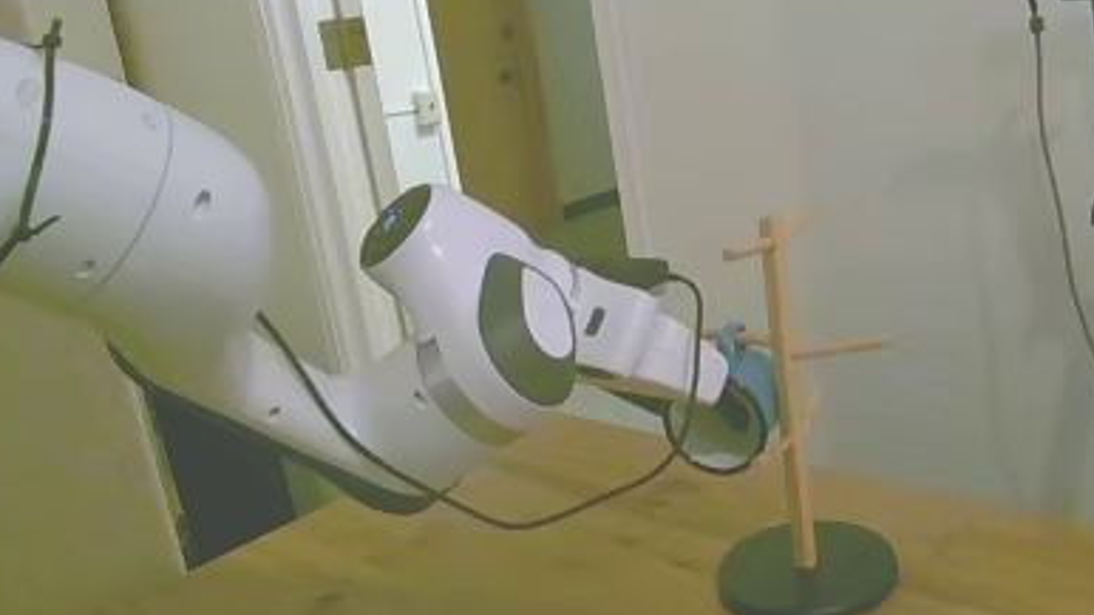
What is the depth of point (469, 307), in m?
0.690
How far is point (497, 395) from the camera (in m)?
0.673
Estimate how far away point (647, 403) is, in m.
0.965
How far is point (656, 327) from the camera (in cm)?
79.6
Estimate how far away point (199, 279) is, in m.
0.529
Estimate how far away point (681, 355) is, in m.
0.796
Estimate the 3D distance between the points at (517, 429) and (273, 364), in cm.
15.1
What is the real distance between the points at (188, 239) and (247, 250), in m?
0.033
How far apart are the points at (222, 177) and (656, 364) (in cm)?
33.7
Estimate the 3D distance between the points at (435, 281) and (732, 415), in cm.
30.6
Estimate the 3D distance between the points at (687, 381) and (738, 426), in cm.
13.5
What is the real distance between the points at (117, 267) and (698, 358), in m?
0.405
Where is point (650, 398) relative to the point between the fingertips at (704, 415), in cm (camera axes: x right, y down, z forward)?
-4.7, -1.4, 0.8
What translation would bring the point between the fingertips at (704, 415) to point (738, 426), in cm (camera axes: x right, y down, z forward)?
2.8, 0.5, -4.1
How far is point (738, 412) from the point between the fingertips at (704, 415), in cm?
5.2
